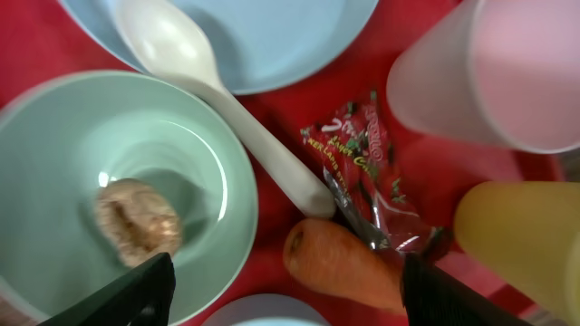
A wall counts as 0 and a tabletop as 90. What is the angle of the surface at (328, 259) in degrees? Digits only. 85
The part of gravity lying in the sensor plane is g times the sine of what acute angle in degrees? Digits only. 9
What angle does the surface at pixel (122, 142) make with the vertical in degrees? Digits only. 68
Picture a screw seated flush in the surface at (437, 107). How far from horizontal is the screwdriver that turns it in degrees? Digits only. 8
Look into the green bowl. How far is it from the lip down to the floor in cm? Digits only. 4.4
